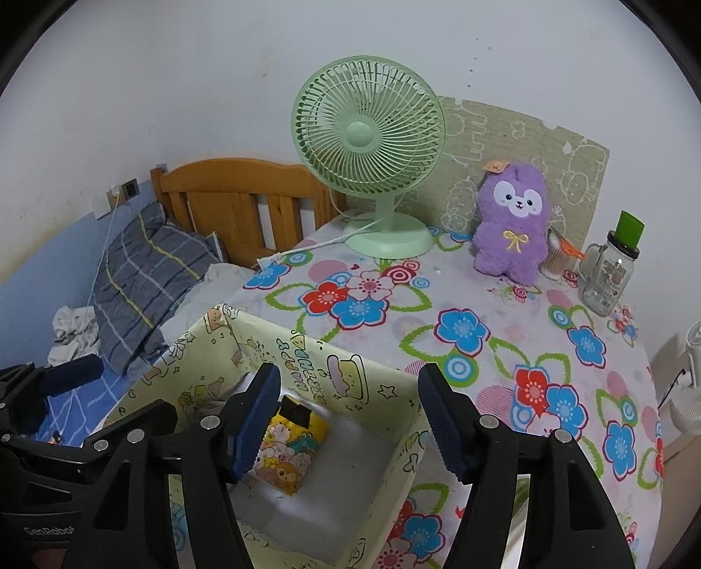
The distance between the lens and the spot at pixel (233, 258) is 933 mm.
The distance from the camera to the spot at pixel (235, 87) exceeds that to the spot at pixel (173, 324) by 75 mm.
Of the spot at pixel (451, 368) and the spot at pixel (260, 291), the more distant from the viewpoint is the spot at pixel (260, 291).
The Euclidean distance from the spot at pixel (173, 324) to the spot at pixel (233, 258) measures 519 mm.
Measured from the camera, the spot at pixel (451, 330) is 326 mm away.
